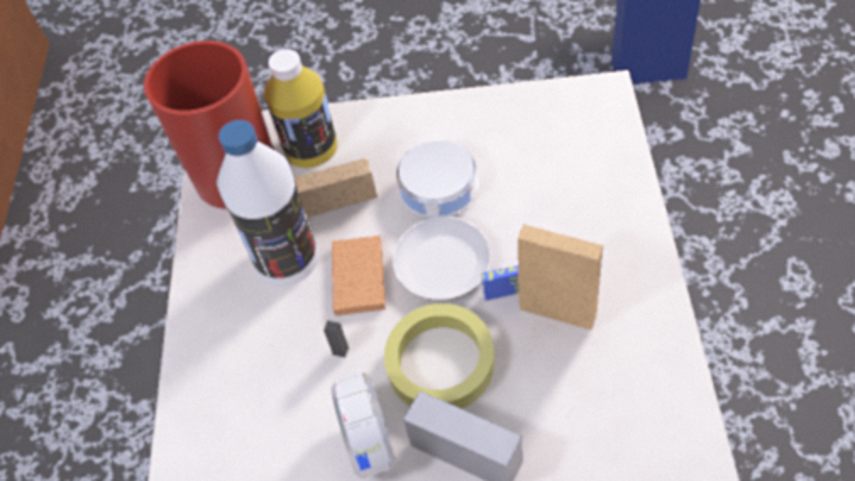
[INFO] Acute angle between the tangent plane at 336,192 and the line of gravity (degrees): 1
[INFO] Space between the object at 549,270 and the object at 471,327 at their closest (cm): 4.3
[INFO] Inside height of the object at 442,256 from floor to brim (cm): 1.3
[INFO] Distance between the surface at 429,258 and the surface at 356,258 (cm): 7.3
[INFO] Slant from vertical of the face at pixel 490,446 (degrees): 89
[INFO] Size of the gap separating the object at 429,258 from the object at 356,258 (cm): 1.2
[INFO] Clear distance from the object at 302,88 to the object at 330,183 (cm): 4.4
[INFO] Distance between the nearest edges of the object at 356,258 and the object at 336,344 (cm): 3.2
